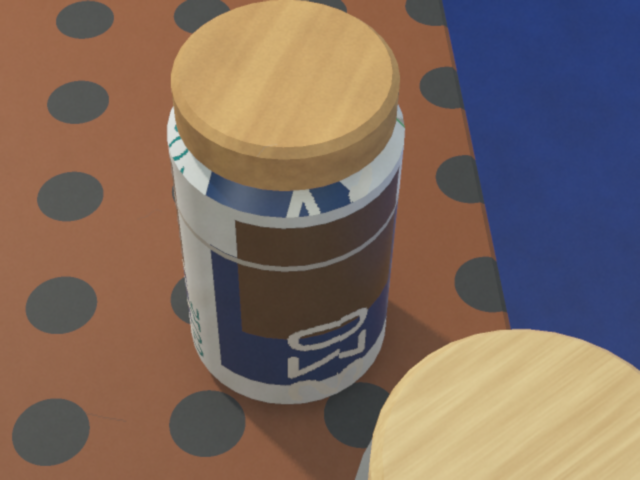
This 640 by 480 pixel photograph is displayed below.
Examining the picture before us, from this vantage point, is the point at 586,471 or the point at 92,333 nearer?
the point at 586,471

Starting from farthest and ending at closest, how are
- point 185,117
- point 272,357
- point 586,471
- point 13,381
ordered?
point 13,381 > point 272,357 > point 185,117 > point 586,471

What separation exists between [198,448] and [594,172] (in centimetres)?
100.4

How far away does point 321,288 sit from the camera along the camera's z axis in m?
0.308

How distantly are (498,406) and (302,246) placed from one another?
96 millimetres

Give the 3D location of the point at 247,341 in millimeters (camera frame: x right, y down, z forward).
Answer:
(-20, 28, 328)

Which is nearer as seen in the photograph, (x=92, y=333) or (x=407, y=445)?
(x=407, y=445)

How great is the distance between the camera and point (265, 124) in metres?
0.275

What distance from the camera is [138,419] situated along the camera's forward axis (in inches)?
13.91

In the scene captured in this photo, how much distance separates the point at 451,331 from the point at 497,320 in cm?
1.6

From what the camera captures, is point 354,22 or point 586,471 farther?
point 354,22

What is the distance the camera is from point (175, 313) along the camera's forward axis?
14.88 inches

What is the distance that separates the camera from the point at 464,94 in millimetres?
1357

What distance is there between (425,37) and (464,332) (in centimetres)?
14.1

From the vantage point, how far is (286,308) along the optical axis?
312 mm

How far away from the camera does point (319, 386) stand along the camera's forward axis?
1.134 feet

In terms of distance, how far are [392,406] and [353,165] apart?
0.087 meters

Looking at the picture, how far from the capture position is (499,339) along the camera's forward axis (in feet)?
0.710

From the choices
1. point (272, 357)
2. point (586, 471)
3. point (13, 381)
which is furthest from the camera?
point (13, 381)

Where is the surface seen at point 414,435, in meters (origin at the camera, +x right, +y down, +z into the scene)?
(0.016, 0.034, 0.203)

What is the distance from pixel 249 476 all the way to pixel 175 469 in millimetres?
22

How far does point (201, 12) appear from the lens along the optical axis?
47.1 cm

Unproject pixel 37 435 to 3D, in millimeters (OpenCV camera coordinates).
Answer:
(-84, 58, 349)
